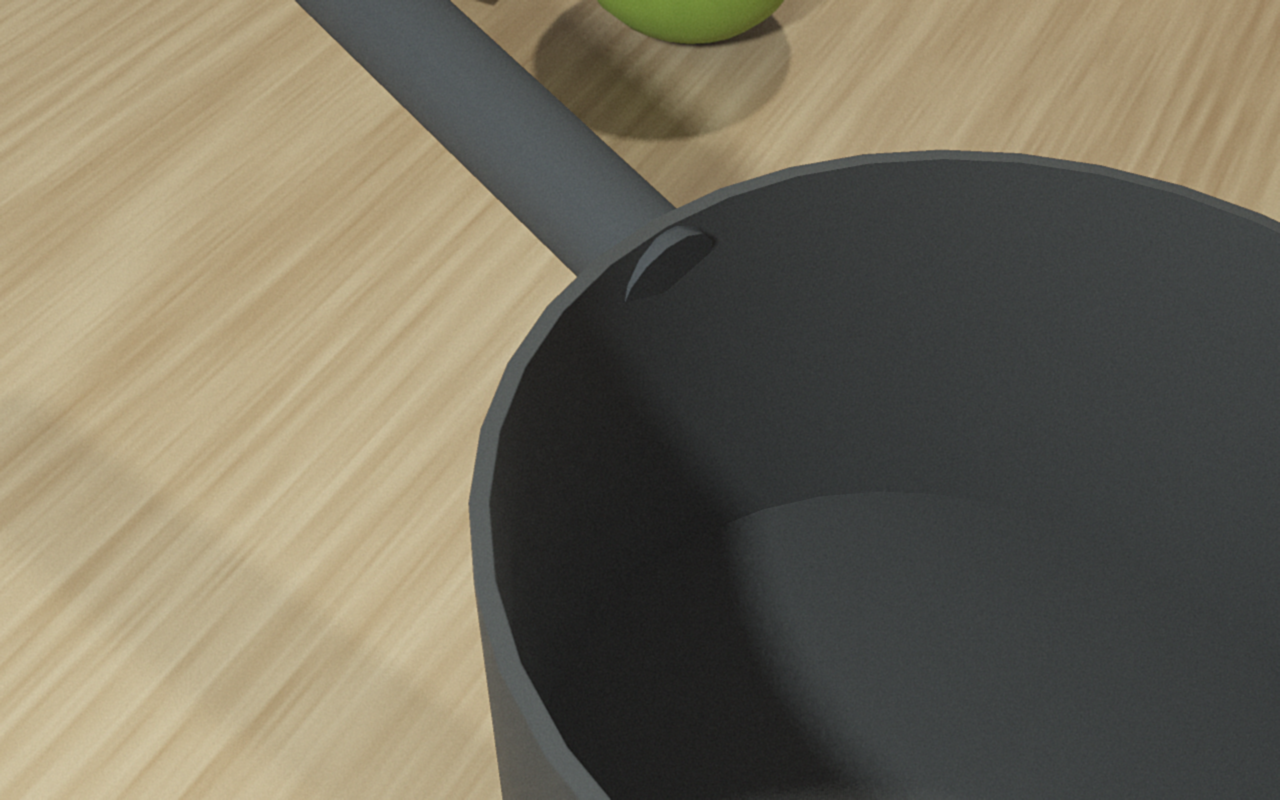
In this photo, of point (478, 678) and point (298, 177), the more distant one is point (298, 177).
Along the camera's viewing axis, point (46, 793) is 29.0 cm out.
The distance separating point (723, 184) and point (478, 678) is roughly 17.7 cm.
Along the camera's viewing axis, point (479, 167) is 28.3 cm out.
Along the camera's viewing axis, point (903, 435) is 33.1 cm out.
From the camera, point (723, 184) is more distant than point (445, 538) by 9.2 cm.
